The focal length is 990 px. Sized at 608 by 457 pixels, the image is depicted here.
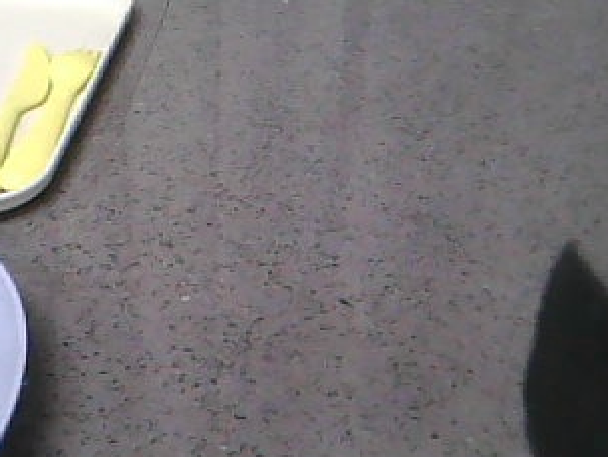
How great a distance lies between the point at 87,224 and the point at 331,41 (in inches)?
9.45

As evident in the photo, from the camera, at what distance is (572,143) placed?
54.3 centimetres

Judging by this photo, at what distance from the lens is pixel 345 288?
43.6cm

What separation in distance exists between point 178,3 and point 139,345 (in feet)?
1.10

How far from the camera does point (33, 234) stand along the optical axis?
0.45 meters

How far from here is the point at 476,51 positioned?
628 mm

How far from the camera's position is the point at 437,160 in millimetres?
523

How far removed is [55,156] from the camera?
479 millimetres

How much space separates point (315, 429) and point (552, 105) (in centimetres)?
28.4

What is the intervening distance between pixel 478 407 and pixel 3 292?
18.2 cm

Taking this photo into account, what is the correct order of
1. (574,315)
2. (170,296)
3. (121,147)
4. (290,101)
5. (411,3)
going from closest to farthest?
(574,315), (170,296), (121,147), (290,101), (411,3)

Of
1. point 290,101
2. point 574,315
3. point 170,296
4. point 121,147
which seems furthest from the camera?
point 290,101

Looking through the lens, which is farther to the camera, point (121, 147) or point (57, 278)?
point (121, 147)

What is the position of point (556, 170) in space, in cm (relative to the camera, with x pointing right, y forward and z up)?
(12.7, 52.2, 3.1)

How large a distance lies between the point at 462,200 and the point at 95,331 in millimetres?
193

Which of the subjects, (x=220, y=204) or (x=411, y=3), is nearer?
(x=220, y=204)

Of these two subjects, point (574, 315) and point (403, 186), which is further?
point (403, 186)

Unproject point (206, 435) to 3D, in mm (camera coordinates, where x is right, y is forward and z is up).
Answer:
(-36, 367, -74)

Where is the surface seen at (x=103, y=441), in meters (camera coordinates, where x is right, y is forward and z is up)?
(-0.072, 0.362, -0.076)

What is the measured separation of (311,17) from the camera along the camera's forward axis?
66.1 centimetres

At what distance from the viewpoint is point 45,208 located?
47.1 centimetres

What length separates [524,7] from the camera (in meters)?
0.69

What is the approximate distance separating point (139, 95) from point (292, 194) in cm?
12.9
